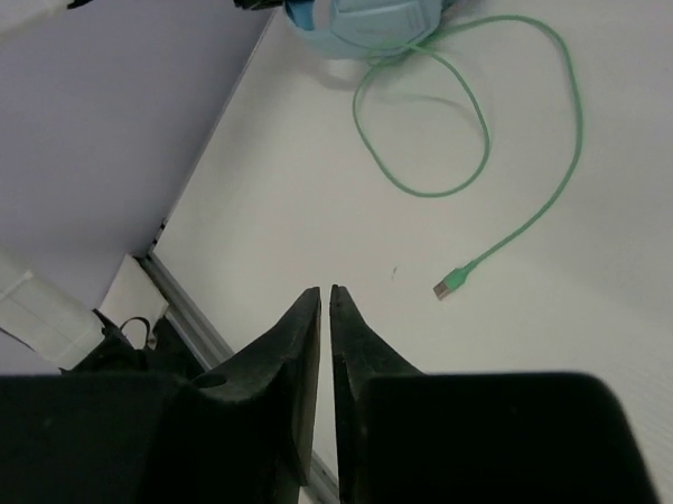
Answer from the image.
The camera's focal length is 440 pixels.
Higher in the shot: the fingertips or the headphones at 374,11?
The headphones at 374,11
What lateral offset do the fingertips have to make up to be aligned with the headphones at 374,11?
3.8 centimetres to the right
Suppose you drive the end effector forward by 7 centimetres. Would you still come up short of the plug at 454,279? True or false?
True
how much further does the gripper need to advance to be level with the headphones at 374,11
34.2 centimetres
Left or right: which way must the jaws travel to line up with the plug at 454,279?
Right
